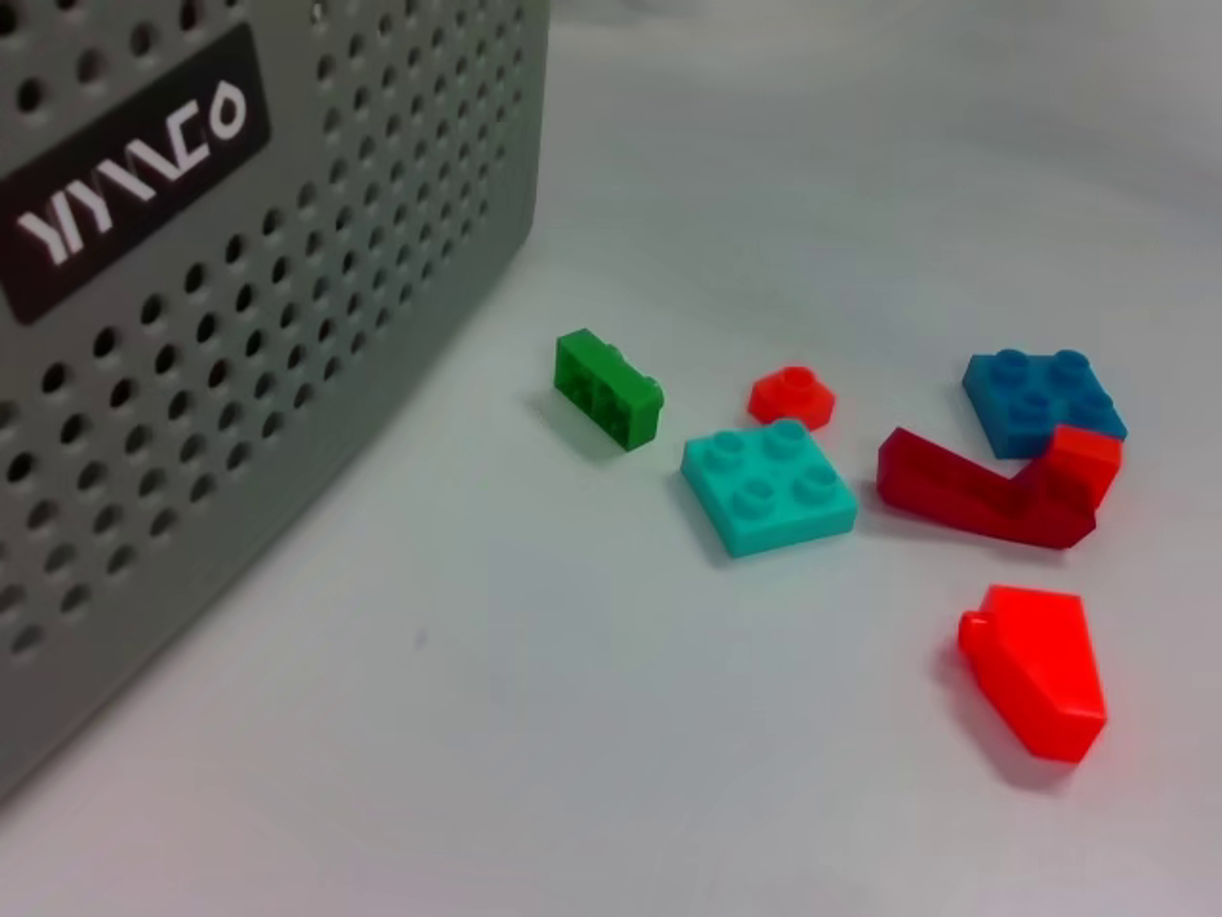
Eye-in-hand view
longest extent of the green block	3 cm.
